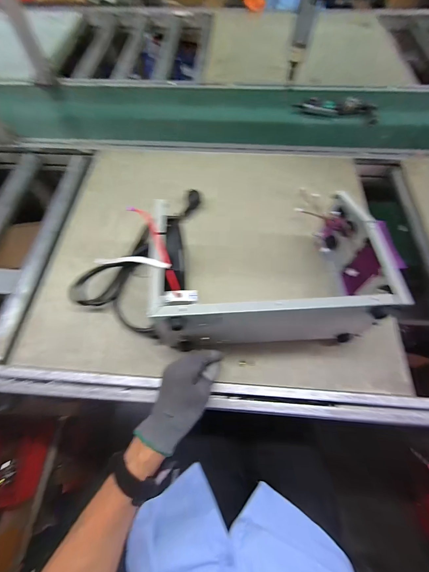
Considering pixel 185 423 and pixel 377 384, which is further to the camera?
pixel 377 384

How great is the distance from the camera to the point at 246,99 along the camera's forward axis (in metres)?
0.87

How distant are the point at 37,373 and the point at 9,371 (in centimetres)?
4.9

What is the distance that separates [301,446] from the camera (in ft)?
1.63

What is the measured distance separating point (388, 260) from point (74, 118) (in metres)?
1.17

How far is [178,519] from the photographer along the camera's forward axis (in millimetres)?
438

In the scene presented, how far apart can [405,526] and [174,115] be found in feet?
5.47

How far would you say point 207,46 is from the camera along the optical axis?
40.61 inches

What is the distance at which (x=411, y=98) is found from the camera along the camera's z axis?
30.92 inches

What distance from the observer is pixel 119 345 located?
0.49 meters

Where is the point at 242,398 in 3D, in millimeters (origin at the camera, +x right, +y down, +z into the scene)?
(48, 192, 442)

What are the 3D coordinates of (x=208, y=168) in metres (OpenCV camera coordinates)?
(-0.016, -0.331, 0.747)

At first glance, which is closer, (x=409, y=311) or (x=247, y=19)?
(x=409, y=311)

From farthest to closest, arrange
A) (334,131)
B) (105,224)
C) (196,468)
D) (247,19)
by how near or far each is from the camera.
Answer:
(247,19), (334,131), (105,224), (196,468)

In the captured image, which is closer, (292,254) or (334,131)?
(292,254)

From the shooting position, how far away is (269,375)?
1.485 feet

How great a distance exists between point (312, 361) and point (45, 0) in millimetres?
1973

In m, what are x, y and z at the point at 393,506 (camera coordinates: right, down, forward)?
(0.630, 0.777, 0.913)

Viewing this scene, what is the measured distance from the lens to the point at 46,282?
1.813 feet

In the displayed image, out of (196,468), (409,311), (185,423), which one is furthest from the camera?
(409,311)

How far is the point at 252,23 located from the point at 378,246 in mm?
1336

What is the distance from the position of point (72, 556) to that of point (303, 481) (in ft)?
1.25

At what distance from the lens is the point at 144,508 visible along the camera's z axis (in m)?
0.46
